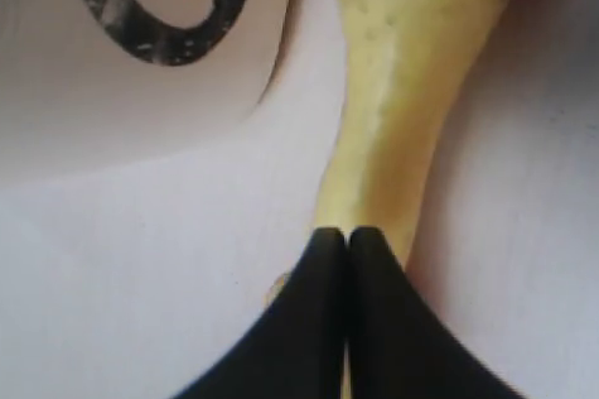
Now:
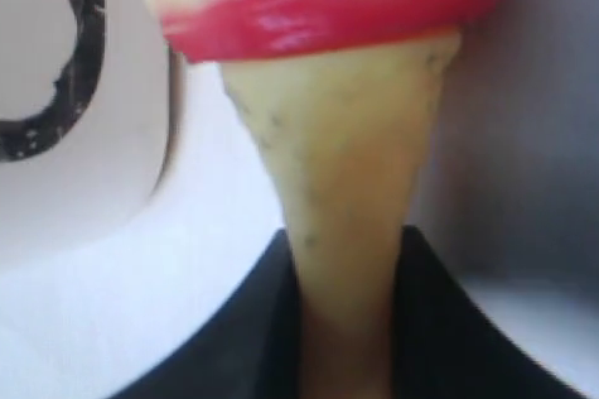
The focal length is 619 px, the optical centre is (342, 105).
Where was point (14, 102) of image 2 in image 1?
[183, 12]
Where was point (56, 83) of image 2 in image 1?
[214, 0]
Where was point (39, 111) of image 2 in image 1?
[198, 23]
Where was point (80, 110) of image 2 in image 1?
[226, 28]
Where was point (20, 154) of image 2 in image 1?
[178, 60]
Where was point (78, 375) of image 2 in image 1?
[112, 273]
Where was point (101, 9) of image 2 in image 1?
out of view
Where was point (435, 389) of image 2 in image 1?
on the gripper
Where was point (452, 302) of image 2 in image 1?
on the gripper
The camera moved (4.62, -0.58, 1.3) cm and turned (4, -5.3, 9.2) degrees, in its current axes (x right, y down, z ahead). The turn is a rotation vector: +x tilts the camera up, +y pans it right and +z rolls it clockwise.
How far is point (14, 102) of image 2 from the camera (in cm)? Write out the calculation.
Match in image 1: (183, 12)
Lens distortion: small
Without the rotation = (183, 12) rotated by (-4, 5.3, -9.2) degrees = (234, 78)
Disparity in x = 234 - 14 = 220 px
Pixels from centre = 234 - 342 = -108 px
Depth = (focal length × move right - pixels from centre × move ahead) / disparity = (619 × 4.62 - (-108) × 1.3) / 220 = (2859.78 - (-140.4)) / 220 = 3000.18 / 220 = 13.6 cm
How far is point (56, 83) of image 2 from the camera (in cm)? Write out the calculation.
Match in image 1: (214, 0)
Lens distortion: small
Without the rotation = (214, 0) rotated by (-4, 5.3, -9.2) degrees = (262, 62)
Disparity in x = 262 - 56 = 206 px
Pixels from centre = 262 - 342 = -80 px
Depth = (focal length × move right - pixels from centre × move ahead) / disparity = (619 × 4.62 - (-80) × 1.3) / 206 = (2859.78 - (-104)) / 206 = 2963.78 / 206 = 14.4 cm
